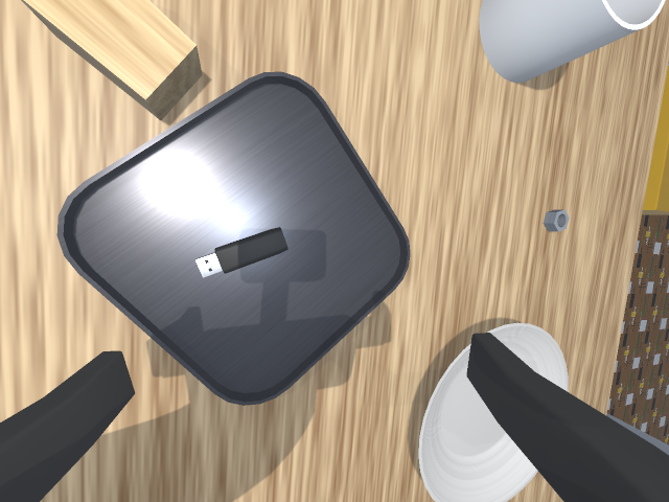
Comparing the USB stick @ (243, 252) with the nut @ (555, 224), the object at greater depth is the nut.
The plate @ (471, 434) lies at roughly 27.1 cm from the camera.
The distance from the camera to the point at (535, 304) is 28.8 cm.
The tray @ (224, 199) lies at a distance from the nut @ (555, 224) of about 29.4 cm.
